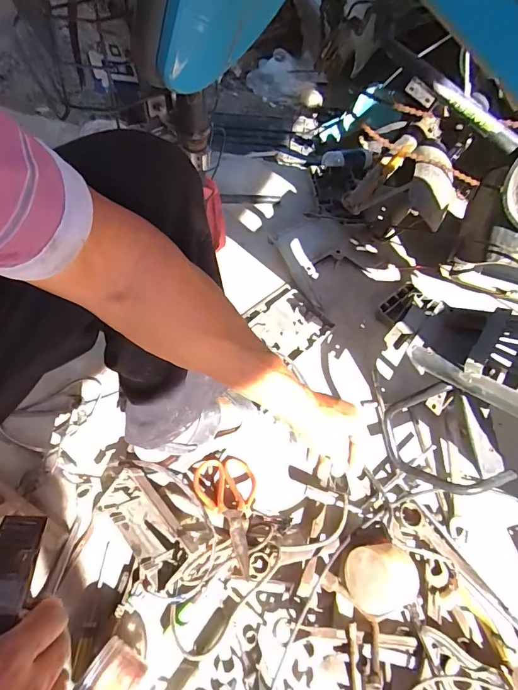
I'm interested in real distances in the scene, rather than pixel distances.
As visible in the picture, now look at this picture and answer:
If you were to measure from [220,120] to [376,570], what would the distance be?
137.2 cm

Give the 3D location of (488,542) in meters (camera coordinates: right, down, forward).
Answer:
(0.387, 0.333, 0.664)

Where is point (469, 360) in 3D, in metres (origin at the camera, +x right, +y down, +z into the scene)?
(0.272, 0.020, 0.509)

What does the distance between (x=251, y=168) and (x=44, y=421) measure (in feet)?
2.809

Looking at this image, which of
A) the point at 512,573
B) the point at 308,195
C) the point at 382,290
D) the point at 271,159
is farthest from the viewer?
the point at 271,159

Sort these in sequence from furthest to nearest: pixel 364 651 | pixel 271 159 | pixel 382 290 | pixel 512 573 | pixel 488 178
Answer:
pixel 271 159 → pixel 382 290 → pixel 488 178 → pixel 512 573 → pixel 364 651

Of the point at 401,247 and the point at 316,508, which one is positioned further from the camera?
the point at 401,247

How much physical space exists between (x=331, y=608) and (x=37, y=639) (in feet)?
1.552

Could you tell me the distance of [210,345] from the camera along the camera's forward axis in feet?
1.150

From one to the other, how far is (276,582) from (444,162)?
2.748 ft

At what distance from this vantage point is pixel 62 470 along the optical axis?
0.656 meters

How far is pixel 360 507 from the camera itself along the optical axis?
659 mm

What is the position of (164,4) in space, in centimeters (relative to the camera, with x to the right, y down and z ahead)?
(-8.5, -30.7, 35.5)

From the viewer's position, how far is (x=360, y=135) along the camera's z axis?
1347 millimetres

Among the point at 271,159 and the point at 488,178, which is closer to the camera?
the point at 488,178

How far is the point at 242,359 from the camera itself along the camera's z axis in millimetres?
374

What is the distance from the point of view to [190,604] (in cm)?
56.5

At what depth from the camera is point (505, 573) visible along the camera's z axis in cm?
64.9

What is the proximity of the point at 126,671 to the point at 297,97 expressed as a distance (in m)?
1.681

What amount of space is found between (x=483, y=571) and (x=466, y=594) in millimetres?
51

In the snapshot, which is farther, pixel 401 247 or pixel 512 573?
pixel 401 247

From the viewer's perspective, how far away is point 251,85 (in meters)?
1.461

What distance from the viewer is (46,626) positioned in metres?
0.254
